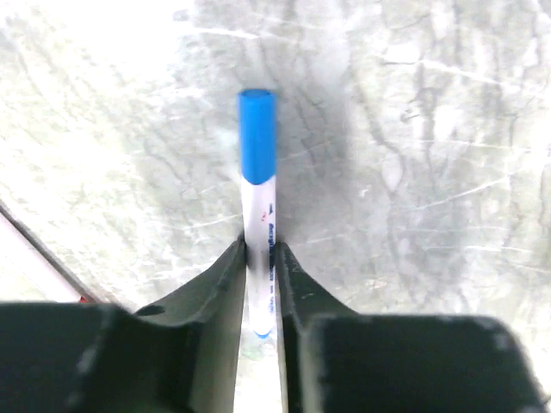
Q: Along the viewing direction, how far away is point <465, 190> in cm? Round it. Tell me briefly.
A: Around 13 centimeters.
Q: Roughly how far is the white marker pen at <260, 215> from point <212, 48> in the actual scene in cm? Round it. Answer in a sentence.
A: That's roughly 6 centimeters.
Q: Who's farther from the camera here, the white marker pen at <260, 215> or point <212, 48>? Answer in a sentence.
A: I'd go with the white marker pen at <260, 215>.
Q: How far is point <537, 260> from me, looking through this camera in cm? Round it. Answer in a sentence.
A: It's roughly 15 centimeters from the lens.
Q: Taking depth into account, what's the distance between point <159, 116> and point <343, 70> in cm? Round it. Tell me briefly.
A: 6 centimeters
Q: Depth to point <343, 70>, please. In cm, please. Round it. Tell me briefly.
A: Around 11 centimeters.
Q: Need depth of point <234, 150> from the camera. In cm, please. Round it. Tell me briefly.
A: Estimated at 12 centimeters.
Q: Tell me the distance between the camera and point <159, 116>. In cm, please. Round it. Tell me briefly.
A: 12 centimeters from the camera.
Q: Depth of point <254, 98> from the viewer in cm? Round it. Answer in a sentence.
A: It's 11 centimeters away.
